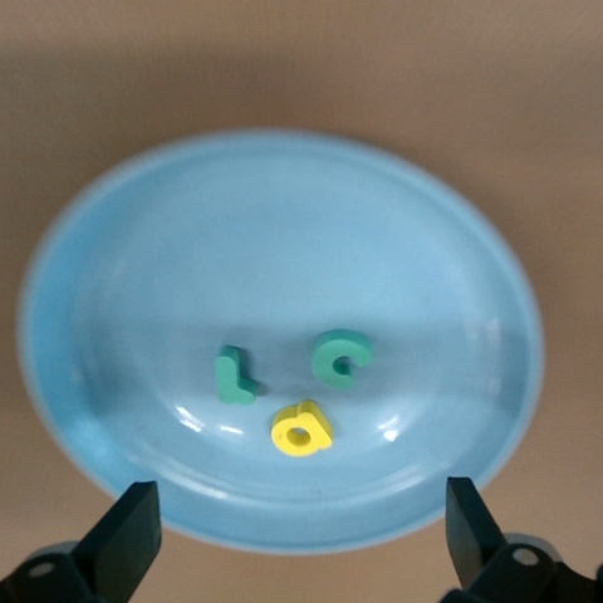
Question: In the real world, how wide is the blue plate at 96,264 (cm)? Answer in a sentence.
Answer: Side to side, the width of the blue plate at 96,264 is about 19.8 cm.

Question: distance from camera to the blue plate at 96,264 (cm)? Answer in a sentence.
Answer: The camera is separated from the blue plate at 96,264 by 18.2 cm.

